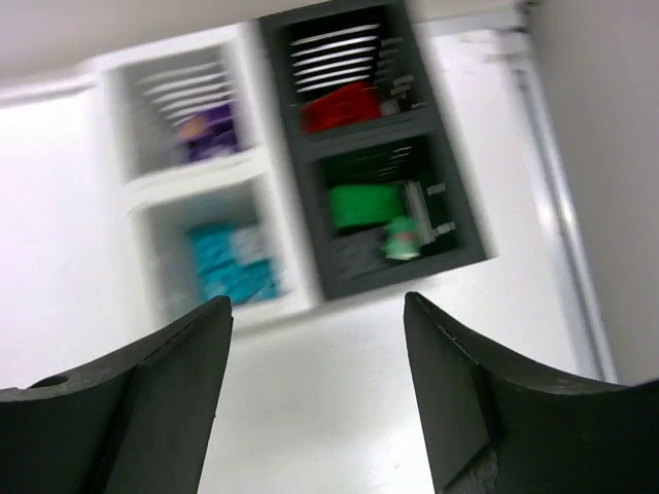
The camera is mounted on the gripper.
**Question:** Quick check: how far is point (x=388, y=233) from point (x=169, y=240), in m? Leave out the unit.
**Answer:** 0.174

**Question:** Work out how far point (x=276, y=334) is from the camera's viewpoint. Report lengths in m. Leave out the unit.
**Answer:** 0.363

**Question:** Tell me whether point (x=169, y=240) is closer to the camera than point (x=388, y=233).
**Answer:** yes

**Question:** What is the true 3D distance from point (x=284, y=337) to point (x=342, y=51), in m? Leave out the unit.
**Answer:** 0.239

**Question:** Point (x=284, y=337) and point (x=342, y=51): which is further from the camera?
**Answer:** point (x=284, y=337)

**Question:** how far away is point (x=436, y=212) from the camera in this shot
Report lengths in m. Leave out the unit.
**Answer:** 0.284

